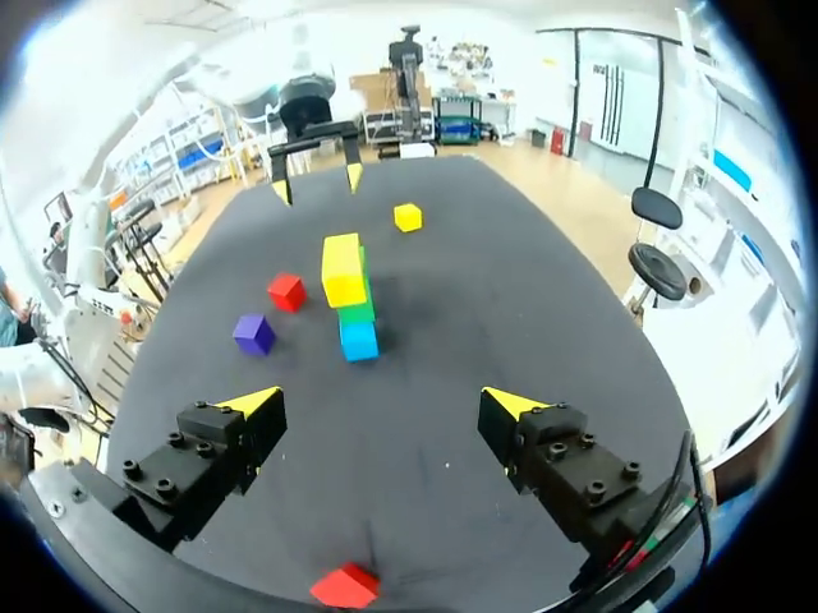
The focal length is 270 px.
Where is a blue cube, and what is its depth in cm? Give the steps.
Pixel: (359, 341)
Opposite edges: (342, 342), (376, 337)
Span in pixels = √((376 − 342)² + (342 − 337)²) = 34 px
Physical span ≈ 3.0 cm
Depth = focal length × physical span ÷ span in pixels = 270 × 3.0 ÷ 34 = 23.8 cm
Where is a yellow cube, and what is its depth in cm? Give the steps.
Pixel: (341, 267)
Opposite edges: (322, 274), (362, 268)
Span in pixels = √((362 − 322)² + (274 − 268)²) = 40 px
Physical span ≈ 3.1 cm
Depth = focal length × physical span ÷ span in pixels = 270 × 3.1 ÷ 40 = 20.9 cm
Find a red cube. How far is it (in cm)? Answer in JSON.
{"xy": [288, 294], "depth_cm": 28.0}
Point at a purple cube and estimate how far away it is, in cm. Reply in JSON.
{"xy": [253, 335], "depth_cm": 23.7}
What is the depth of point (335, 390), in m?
0.226
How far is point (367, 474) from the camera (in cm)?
17.1
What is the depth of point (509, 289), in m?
0.296
